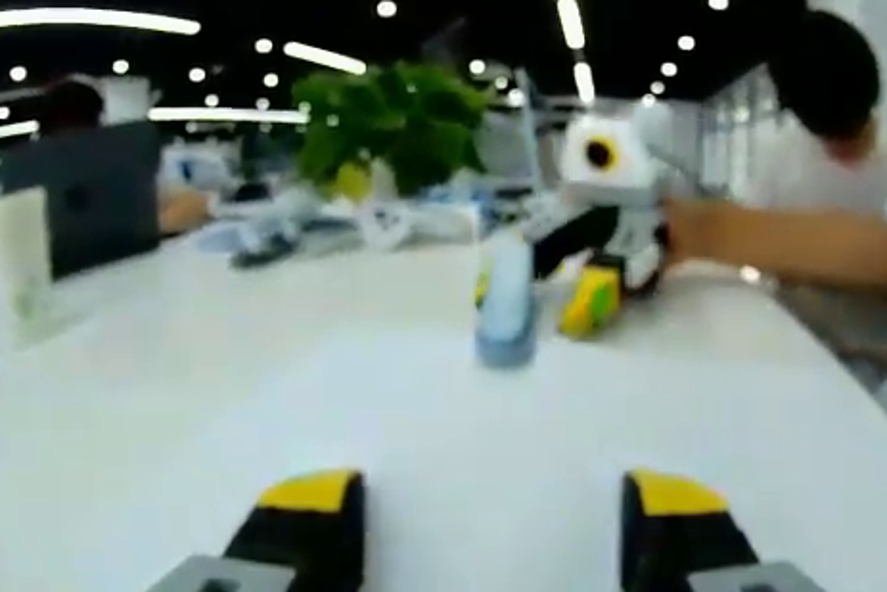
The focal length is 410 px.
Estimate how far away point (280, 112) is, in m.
4.760
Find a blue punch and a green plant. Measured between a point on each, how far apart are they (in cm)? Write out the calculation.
Blue punch: at (504, 338), depth ~ 19.2 cm
Green plant: at (412, 117), depth ~ 47.5 cm
Difference in the image plane ~ 26.4 cm
Depth difference = 47.5 - 19.2 = 28.3 cm
Distance = sqrt(difference in the image plane**2 + depth difference**2) = sqrt(26.4**2 + 28.3**2) = 38.7 cm
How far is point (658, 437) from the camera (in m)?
0.147
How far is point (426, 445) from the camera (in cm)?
14.5
